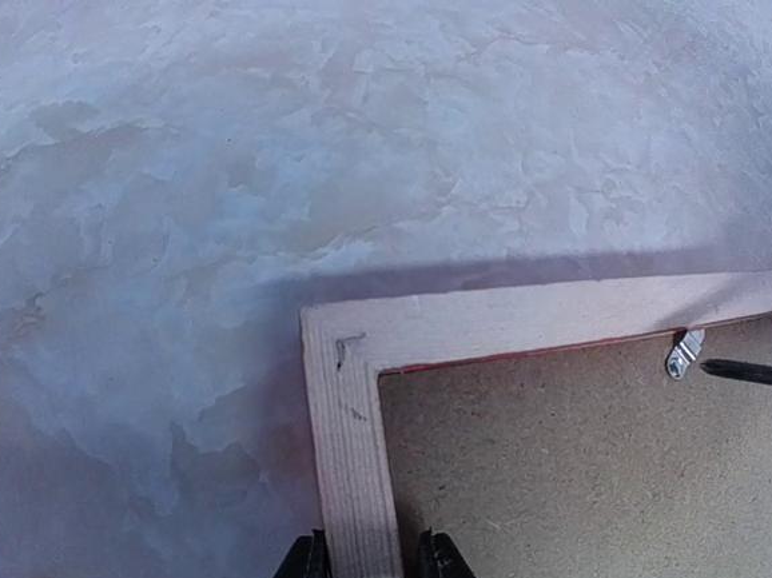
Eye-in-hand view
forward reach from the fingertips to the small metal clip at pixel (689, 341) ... 0.04m
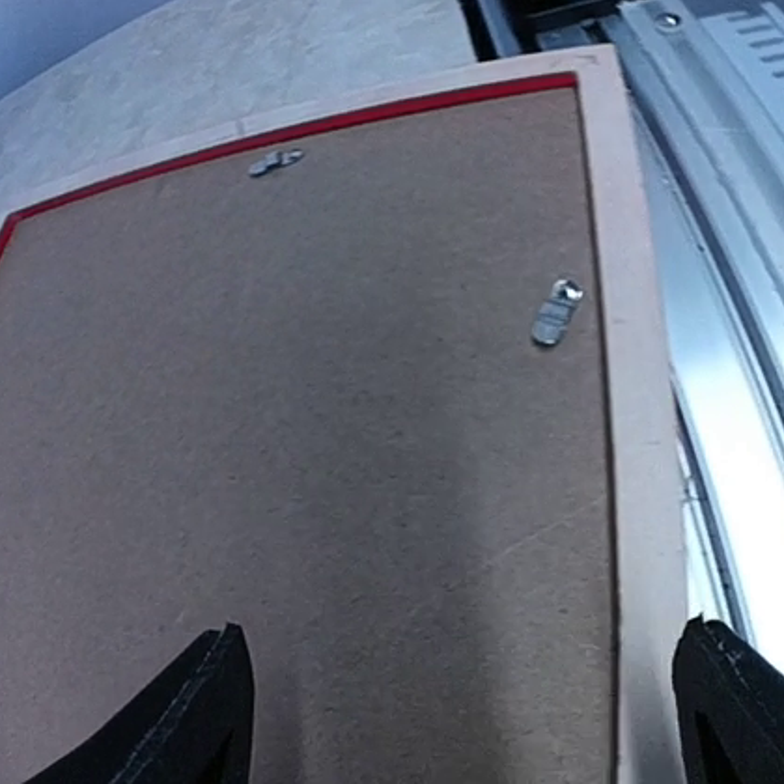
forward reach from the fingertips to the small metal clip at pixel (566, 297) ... 0.11m
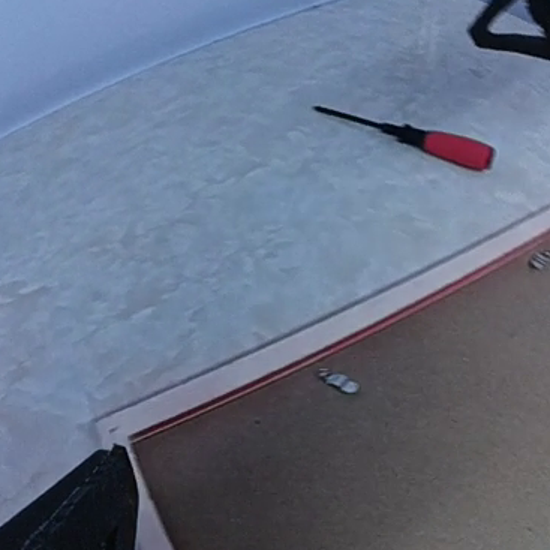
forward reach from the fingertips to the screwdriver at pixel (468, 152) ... 0.34m
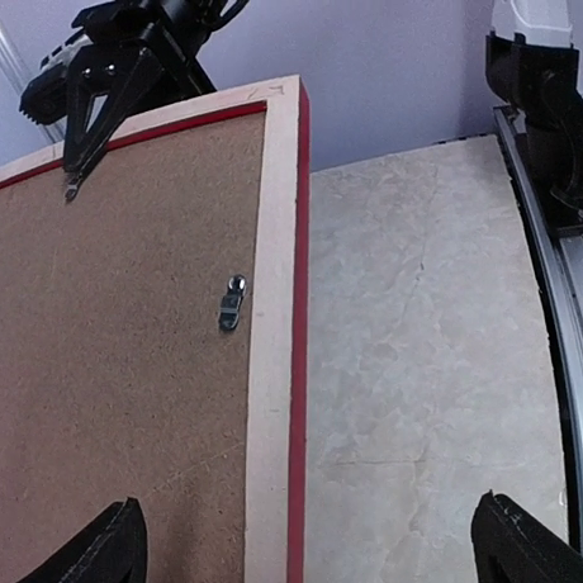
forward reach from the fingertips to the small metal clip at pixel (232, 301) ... 0.09m
